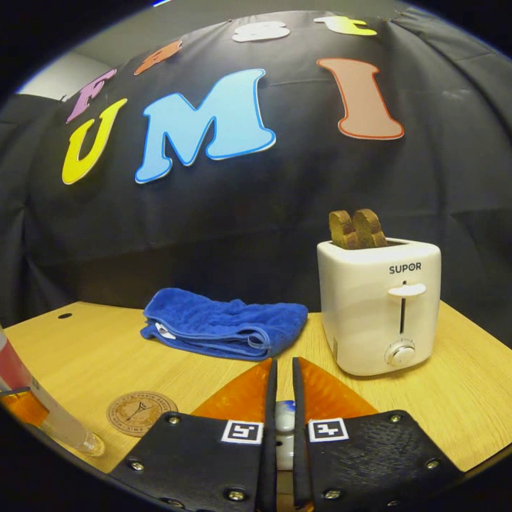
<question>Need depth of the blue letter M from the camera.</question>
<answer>Roughly 15.0 inches from the viewpoint.</answer>
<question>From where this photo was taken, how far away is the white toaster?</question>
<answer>Its depth is about 7.6 inches.</answer>
